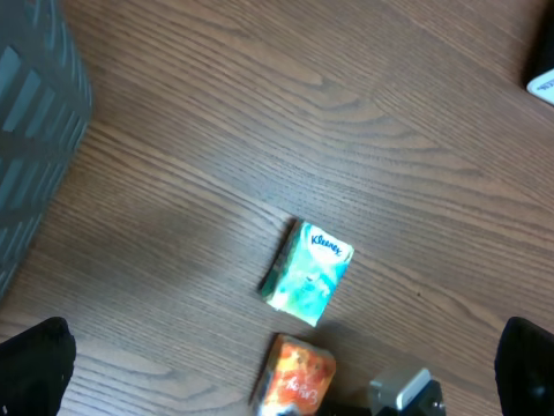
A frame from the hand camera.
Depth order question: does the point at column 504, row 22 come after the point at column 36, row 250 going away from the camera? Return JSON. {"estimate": true}
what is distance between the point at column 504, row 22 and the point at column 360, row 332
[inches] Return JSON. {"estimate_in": 13.1}
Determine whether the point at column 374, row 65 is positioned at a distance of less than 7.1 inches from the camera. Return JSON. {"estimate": false}
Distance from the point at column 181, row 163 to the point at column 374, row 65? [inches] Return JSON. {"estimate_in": 7.7}
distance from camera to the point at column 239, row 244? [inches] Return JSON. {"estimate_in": 12.7}
